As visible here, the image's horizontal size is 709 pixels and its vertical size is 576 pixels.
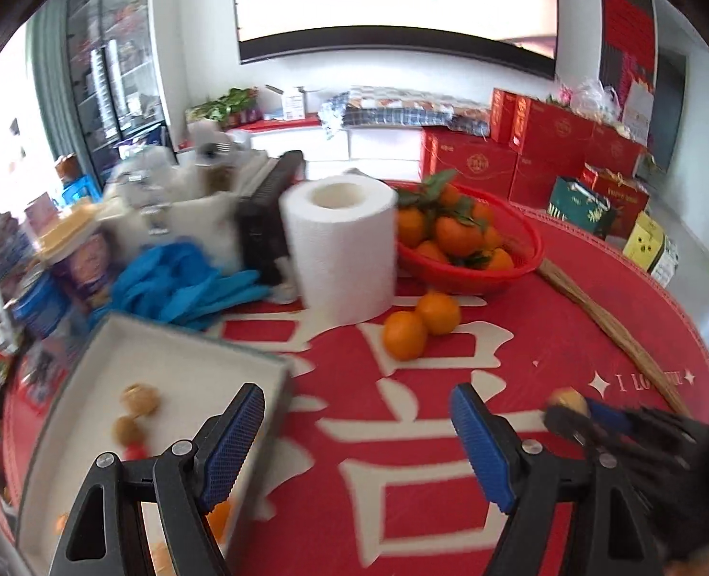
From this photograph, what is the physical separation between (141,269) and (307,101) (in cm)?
166.1

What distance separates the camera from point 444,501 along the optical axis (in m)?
0.137

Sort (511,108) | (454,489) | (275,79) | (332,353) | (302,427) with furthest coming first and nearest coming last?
(275,79) > (511,108) > (332,353) > (302,427) > (454,489)

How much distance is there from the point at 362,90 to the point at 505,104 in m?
0.762

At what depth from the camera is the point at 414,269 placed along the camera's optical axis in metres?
0.251

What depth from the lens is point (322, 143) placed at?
143.1 centimetres

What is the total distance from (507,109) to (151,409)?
5.241 feet

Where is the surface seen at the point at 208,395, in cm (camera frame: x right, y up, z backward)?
(-11.0, -7.9, -19.0)

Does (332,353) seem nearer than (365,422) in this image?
No

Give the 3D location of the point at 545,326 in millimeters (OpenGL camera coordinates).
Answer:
(177, -33, -230)

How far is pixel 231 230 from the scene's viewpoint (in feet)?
0.780

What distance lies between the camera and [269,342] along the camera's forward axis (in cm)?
23.0

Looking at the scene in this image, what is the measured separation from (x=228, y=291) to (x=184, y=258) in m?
0.056

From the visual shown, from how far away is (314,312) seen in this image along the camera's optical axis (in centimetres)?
24.6

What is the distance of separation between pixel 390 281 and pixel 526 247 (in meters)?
0.152

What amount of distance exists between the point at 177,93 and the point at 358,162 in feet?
4.230

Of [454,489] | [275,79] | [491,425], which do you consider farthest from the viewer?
[275,79]

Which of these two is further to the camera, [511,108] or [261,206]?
[511,108]

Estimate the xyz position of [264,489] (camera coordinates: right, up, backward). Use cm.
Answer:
(-5.7, -12.4, -14.5)

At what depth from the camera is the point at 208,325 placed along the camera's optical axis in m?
0.241

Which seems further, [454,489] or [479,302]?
[479,302]

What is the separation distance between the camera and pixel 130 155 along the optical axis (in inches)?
7.45

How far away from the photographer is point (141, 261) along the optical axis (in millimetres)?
226
